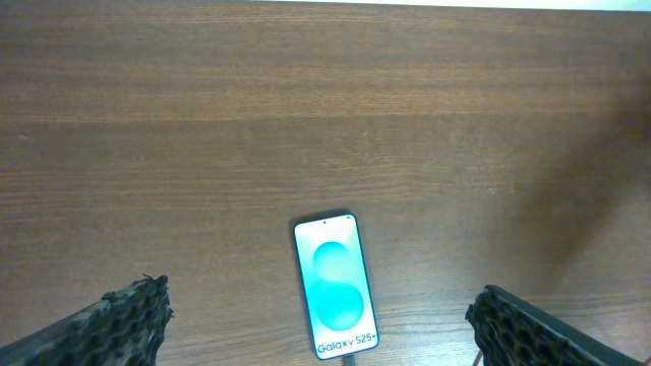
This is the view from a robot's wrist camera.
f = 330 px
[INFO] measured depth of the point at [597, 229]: 44.4 cm
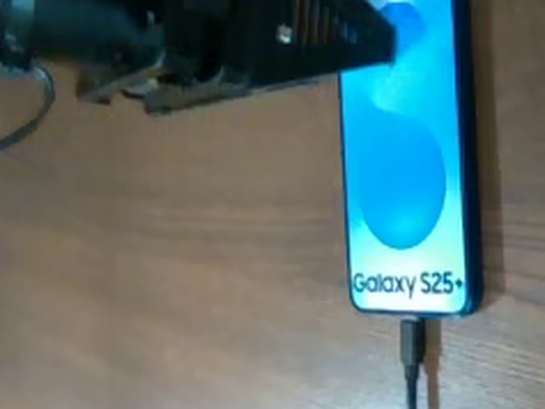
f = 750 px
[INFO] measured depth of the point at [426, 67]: 29.6 cm
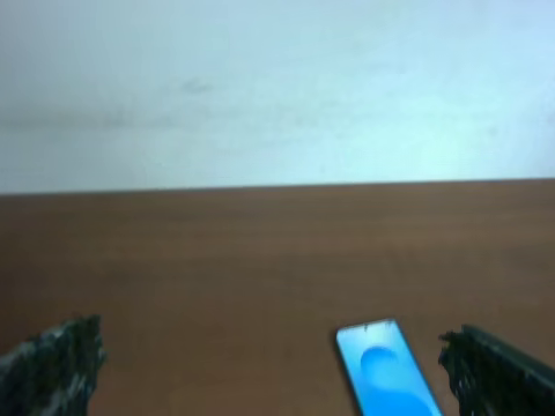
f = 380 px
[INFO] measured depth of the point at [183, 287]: 47.4 cm
